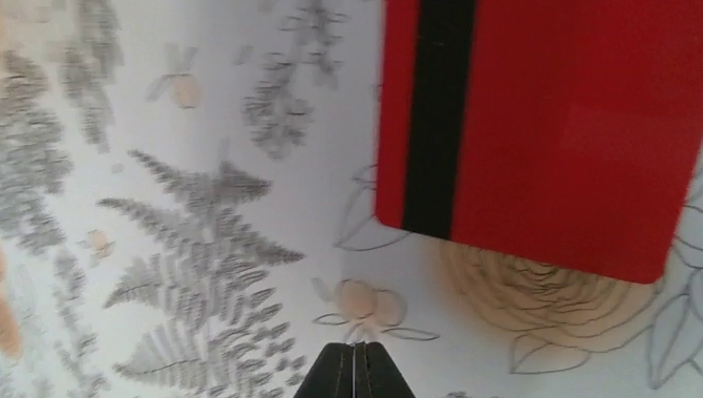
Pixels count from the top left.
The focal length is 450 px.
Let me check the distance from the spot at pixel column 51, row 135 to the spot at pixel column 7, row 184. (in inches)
1.7 inches.
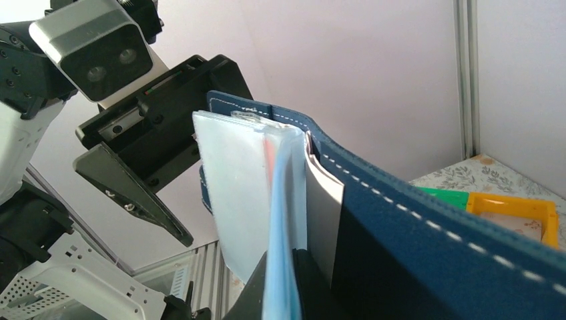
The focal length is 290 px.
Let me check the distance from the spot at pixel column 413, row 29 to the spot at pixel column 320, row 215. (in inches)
25.6 inches.
